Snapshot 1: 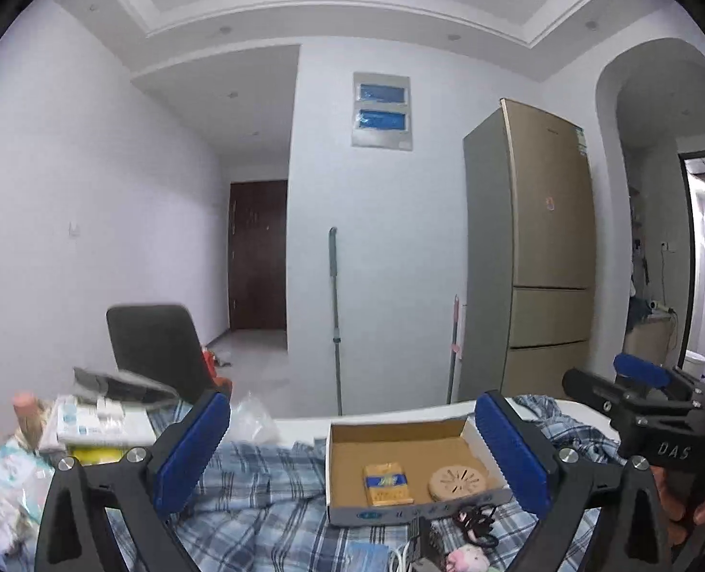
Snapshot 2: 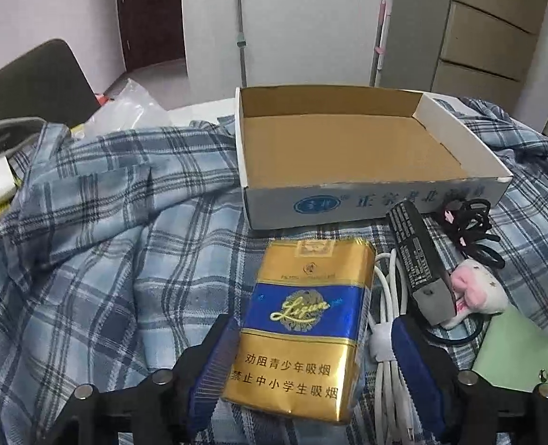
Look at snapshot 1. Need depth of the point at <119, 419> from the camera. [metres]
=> 0.32
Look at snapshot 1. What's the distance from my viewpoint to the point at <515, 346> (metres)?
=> 1.05
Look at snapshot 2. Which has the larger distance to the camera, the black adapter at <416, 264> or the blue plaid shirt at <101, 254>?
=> blue plaid shirt
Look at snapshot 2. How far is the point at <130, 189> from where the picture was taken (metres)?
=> 0.21
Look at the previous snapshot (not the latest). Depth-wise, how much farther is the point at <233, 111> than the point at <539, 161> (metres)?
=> 1.30
